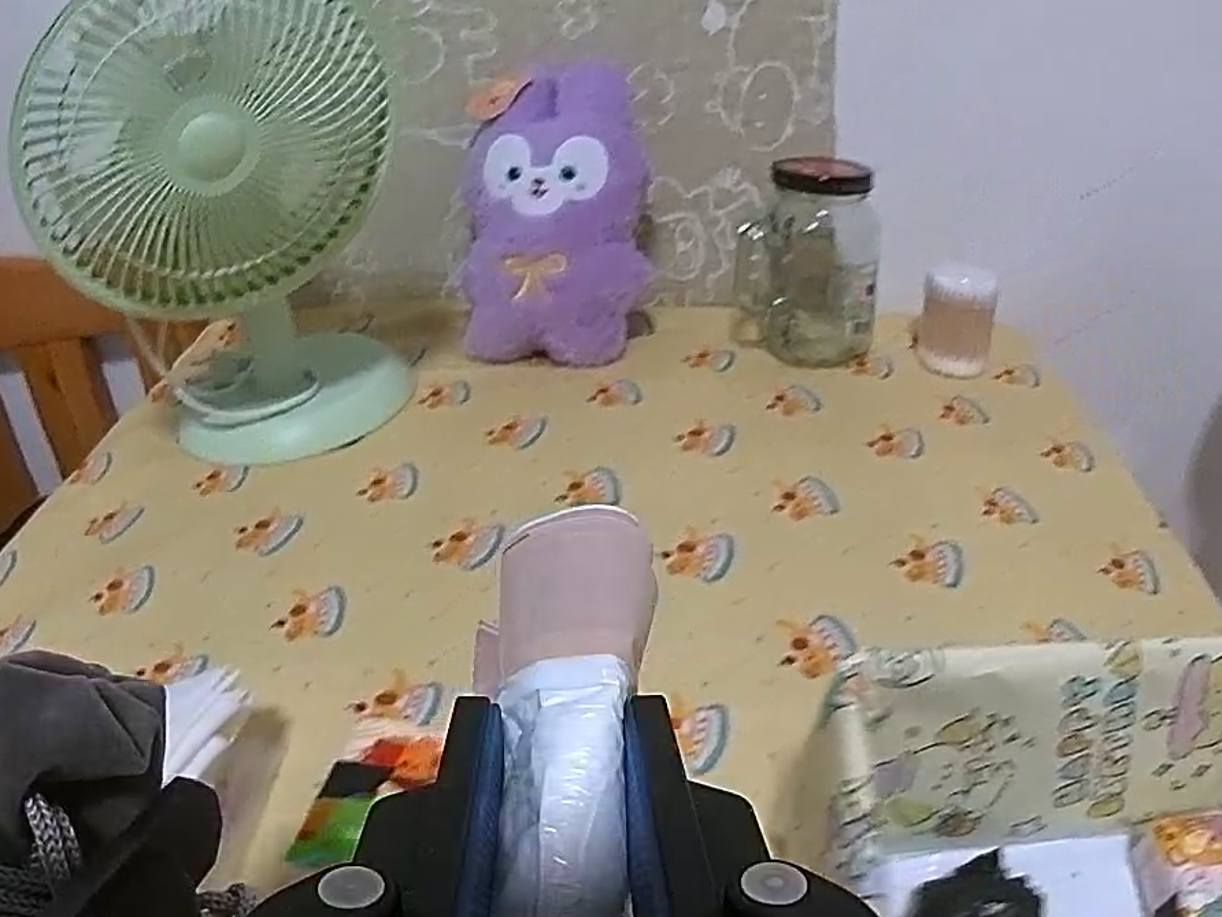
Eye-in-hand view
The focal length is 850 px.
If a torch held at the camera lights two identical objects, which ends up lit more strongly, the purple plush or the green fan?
The green fan

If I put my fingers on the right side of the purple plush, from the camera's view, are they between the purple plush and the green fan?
No

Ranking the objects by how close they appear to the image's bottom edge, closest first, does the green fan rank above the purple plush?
No

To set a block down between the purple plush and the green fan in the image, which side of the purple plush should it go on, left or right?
Left

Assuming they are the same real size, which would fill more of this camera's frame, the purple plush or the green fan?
The green fan

